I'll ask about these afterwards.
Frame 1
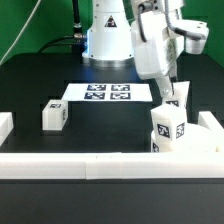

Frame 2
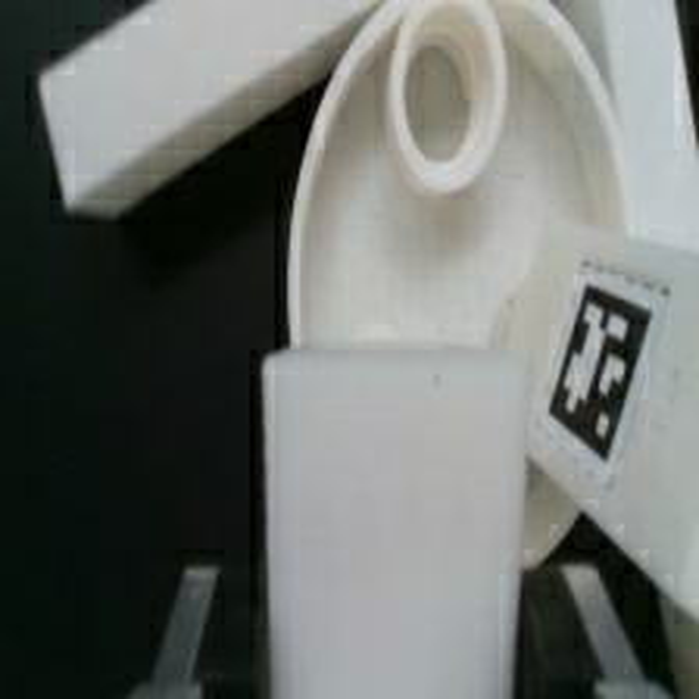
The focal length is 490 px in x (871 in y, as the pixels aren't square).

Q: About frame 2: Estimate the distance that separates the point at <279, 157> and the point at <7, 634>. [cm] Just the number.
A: 13.4
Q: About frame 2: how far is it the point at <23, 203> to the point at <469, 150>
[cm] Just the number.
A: 14.6
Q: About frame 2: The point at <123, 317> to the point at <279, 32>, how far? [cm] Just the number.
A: 7.9
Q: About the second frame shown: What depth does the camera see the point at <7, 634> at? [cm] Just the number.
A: 17.2
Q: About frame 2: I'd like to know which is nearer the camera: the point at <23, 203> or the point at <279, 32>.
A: point at <279, 32>
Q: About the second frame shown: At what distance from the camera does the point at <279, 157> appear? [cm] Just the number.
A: 16.6
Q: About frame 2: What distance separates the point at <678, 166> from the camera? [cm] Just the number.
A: 14.6
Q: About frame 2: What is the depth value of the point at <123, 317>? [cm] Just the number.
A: 16.8
